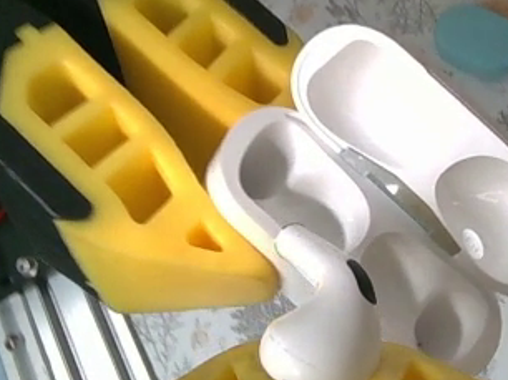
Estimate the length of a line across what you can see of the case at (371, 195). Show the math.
Actual size ~ 5.4 cm
Edges: (273, 108), (499, 308)
Apparent size = sqrt((499 - 273)**2 + (308 - 108)**2) = 302 px
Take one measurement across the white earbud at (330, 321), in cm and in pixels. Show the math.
Actual size ~ 1.2 cm
Edges: (284, 315), (379, 329)
Apparent size = sqrt((379 - 284)**2 + (329 - 315)**2) = 96 px
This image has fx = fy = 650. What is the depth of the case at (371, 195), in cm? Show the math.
Depth = focal length * actual size / apparent size = 650 * 5.4 / 302 = 11.6 cm
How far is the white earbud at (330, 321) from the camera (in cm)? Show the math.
Depth = focal length * actual size / apparent size = 650 * 1.2 / 96 = 8.1 cm
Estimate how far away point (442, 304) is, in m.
0.115
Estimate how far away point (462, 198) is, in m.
0.112
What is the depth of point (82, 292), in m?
0.440
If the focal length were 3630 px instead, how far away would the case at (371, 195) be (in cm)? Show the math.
Depth = focal length * actual size / apparent size = 3630 * 5.4 / 302 = 64.9 cm
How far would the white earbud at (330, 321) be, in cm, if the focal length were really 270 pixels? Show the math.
Depth = focal length * actual size / apparent size = 270 * 1.2 / 96 = 3.4 cm
